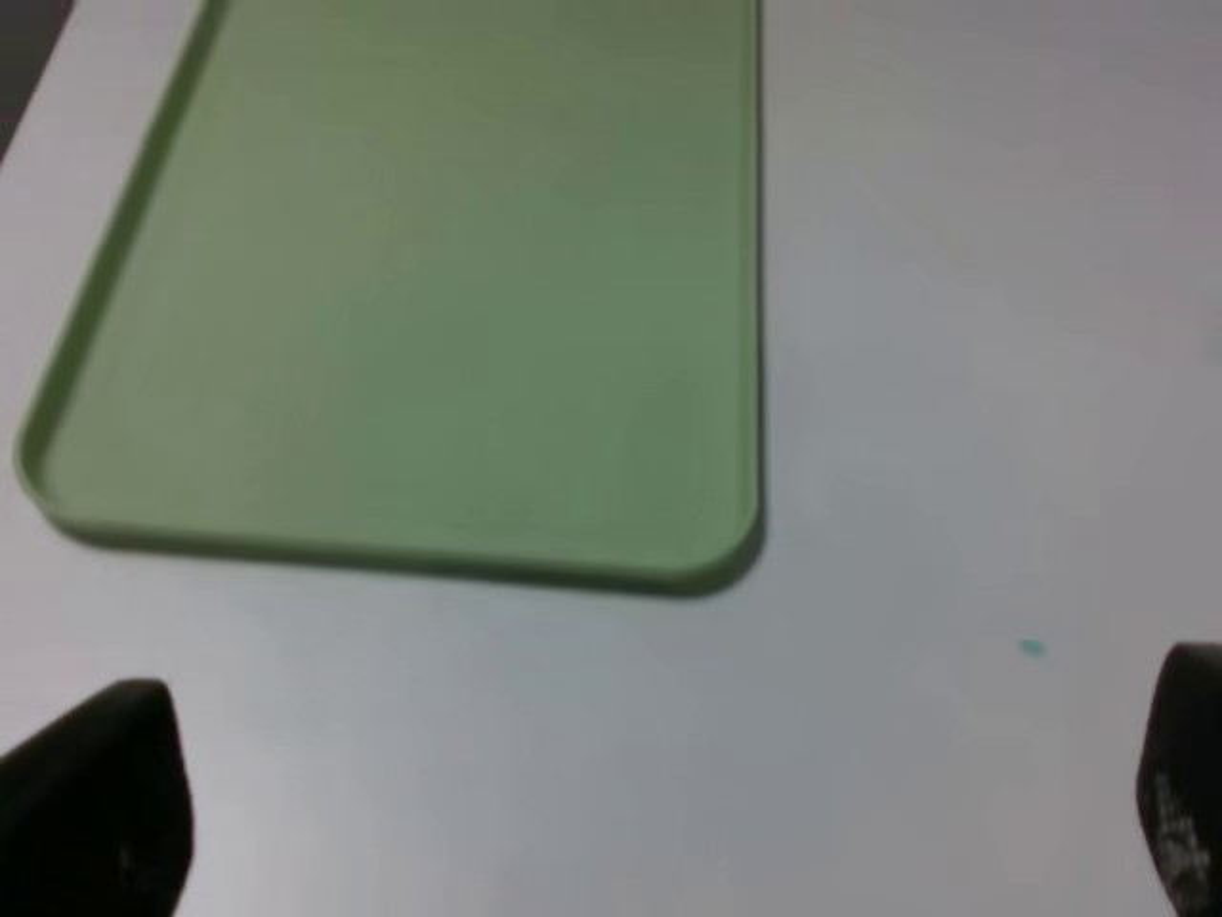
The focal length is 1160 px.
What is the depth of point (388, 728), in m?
0.360
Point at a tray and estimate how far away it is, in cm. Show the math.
Location: (438, 287)
Edge pixels: (81, 297), (758, 297)
Size in pixels = 758 − 81 = 677 px
Real size ≈ 26.2 cm
Distance = focal length × real size / size in pixels = 1160 × 26.2 / 677 = 44.9 cm
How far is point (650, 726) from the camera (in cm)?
36.7
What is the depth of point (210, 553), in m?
0.391
